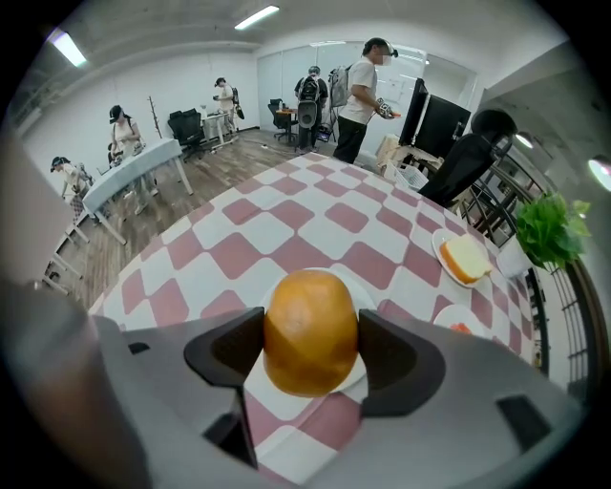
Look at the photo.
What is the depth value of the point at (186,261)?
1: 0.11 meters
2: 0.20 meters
2
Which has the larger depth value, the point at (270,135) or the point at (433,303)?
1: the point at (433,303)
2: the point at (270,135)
2
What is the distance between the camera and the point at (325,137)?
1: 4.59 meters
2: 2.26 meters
2
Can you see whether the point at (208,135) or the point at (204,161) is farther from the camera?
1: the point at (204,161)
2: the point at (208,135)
2
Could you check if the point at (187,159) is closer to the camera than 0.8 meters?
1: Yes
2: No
2
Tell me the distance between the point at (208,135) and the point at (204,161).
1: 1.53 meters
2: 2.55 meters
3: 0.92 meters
1
